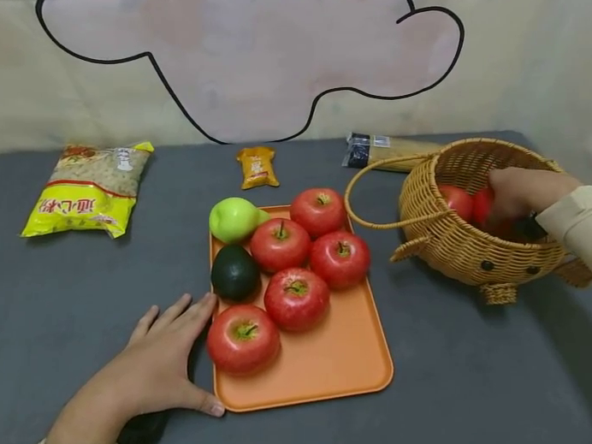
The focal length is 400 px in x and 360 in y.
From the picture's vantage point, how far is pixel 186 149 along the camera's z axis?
0.713m

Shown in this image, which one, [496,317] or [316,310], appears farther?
[496,317]

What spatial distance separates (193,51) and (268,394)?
21.18 inches

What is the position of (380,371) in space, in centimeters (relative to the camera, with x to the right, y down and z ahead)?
(10.4, 20.1, 50.5)

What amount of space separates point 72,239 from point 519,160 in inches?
26.93

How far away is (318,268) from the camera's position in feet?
1.748

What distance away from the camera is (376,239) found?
0.634 metres

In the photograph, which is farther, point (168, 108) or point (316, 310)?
point (168, 108)

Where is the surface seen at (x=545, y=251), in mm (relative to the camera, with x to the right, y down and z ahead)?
(302, 39, 484)

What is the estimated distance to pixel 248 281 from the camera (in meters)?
0.532

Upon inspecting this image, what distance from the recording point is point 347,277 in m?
0.530

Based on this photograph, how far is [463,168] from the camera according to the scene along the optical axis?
66.2 cm

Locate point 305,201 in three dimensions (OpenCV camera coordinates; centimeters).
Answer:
(1.4, -3.2, 57.8)

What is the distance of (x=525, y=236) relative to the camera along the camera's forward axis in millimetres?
518

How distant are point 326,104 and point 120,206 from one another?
0.393 m

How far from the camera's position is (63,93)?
610 millimetres

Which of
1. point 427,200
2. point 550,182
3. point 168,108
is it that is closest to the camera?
point 550,182

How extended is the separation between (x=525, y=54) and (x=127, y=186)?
0.709 m

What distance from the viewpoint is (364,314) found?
0.548 meters

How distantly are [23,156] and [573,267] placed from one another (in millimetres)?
902

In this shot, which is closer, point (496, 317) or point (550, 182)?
point (550, 182)

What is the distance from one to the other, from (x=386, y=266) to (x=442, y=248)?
0.368 ft

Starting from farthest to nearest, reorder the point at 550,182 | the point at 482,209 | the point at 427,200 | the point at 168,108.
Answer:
the point at 168,108, the point at 482,209, the point at 427,200, the point at 550,182
